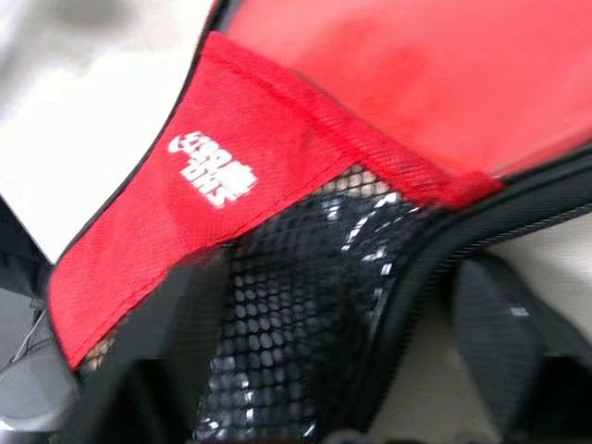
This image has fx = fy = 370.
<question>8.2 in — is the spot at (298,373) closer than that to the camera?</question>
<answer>yes</answer>
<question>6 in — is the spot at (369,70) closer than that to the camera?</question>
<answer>yes</answer>
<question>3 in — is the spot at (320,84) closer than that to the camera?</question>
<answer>no</answer>
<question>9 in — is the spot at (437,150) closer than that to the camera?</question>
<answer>yes</answer>
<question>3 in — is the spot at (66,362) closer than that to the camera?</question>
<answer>no</answer>
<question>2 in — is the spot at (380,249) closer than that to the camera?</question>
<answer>no</answer>
